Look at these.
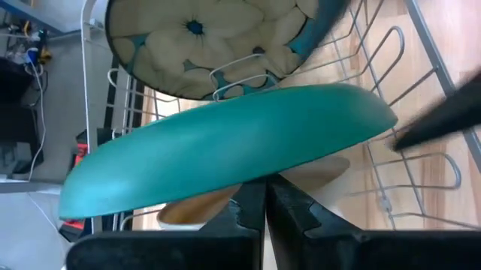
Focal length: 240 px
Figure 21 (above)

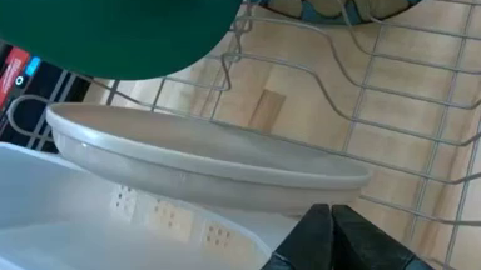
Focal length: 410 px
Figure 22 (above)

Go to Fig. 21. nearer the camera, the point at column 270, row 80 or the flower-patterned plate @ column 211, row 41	The flower-patterned plate @ column 211, row 41.
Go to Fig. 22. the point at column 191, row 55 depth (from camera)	328 mm.
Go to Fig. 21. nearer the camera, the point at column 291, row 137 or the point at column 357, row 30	The point at column 291, row 137.
